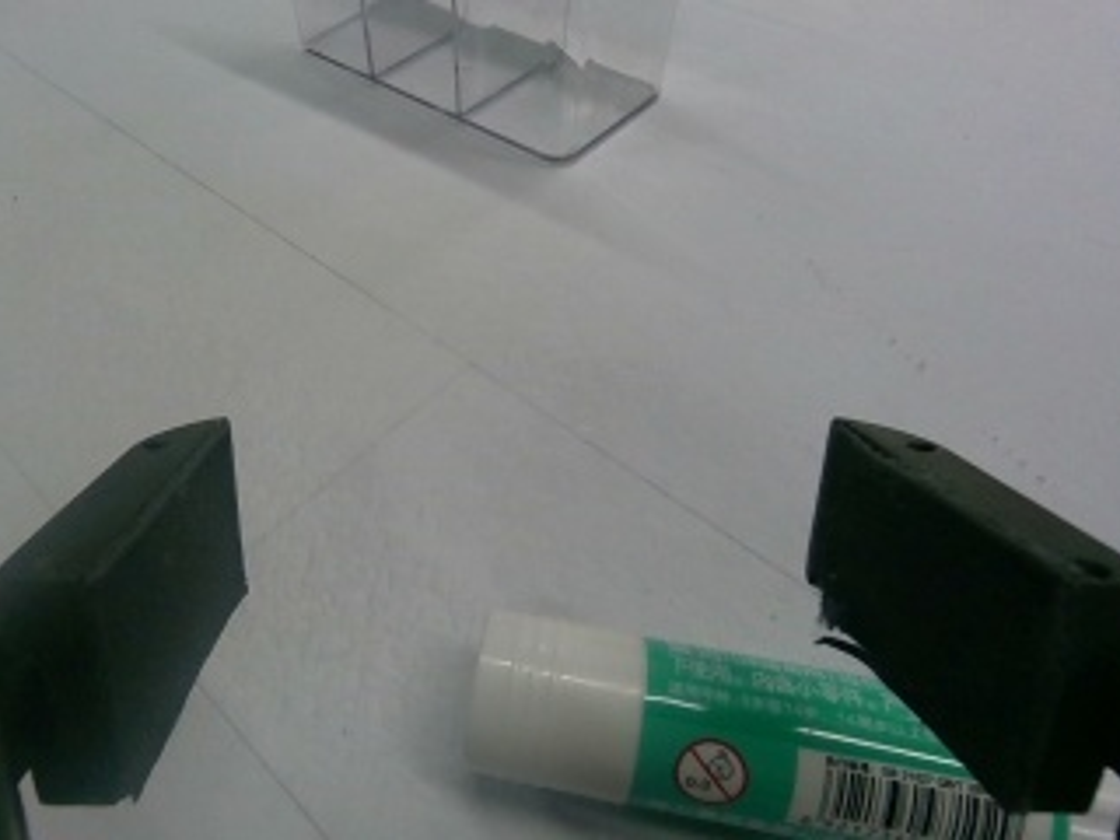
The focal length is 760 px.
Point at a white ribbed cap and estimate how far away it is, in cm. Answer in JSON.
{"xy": [558, 677], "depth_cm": 12.0}
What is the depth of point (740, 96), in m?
0.261
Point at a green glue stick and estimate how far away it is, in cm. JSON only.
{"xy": [743, 743], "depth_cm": 11.3}
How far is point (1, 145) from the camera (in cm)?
26.2
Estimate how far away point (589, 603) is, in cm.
15.3
